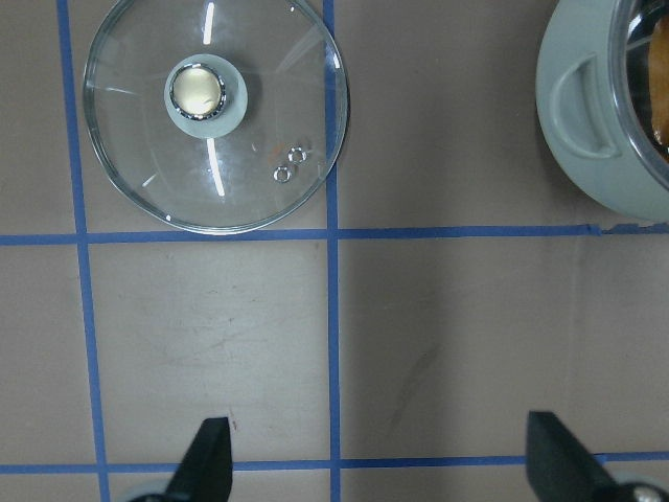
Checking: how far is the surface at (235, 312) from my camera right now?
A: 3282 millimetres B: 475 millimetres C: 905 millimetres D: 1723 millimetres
B
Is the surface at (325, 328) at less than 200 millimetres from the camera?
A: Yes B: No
B
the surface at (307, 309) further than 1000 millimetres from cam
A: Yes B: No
B
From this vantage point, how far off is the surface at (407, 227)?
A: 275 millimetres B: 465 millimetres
B
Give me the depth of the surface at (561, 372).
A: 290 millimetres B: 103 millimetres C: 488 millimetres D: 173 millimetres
C
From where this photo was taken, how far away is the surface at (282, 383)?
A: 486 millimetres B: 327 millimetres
A
